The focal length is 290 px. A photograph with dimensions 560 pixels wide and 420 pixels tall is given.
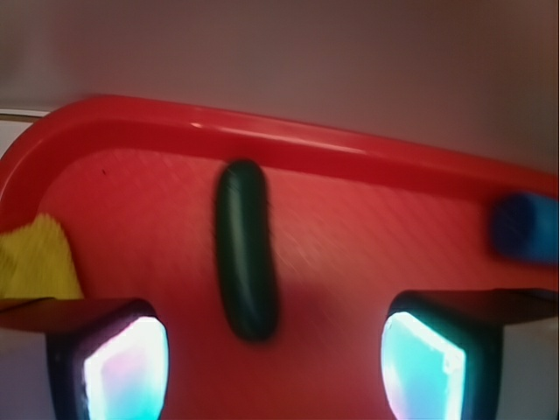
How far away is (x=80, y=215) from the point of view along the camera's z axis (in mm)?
134

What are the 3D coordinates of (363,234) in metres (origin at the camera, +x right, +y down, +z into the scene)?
(0.050, 0.011, 0.148)

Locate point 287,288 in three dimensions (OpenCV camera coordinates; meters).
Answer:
(0.010, 0.036, 0.141)

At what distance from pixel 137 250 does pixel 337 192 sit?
0.337 feet

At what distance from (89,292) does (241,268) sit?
7.3 cm

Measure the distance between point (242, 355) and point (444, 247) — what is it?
120 mm

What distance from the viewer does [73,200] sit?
13.5 cm

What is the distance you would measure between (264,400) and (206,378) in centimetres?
3.0

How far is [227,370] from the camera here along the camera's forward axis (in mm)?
134

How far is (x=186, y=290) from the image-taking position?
136 mm

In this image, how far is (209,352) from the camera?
0.134 m

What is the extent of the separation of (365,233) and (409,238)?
25mm

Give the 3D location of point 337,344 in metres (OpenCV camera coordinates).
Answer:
(0.035, 0.064, 0.141)

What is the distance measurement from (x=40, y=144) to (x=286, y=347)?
0.150 meters

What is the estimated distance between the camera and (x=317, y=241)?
0.145 metres

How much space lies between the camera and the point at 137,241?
0.448 feet

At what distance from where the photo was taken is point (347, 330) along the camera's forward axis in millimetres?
142

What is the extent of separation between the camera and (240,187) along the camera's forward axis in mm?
129
